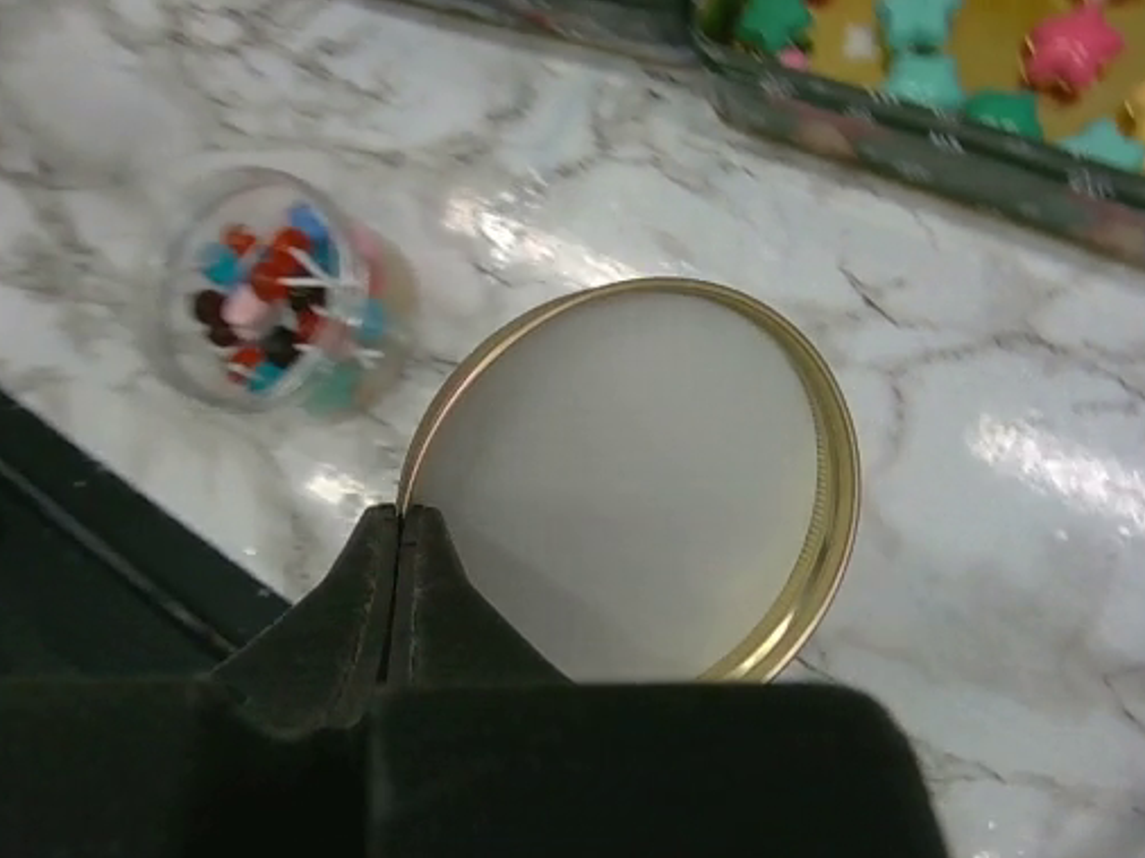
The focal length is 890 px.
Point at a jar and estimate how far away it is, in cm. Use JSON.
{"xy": [283, 299], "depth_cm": 31.8}
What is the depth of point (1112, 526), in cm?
24.6
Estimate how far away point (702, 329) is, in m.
0.151
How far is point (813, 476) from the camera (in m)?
0.157
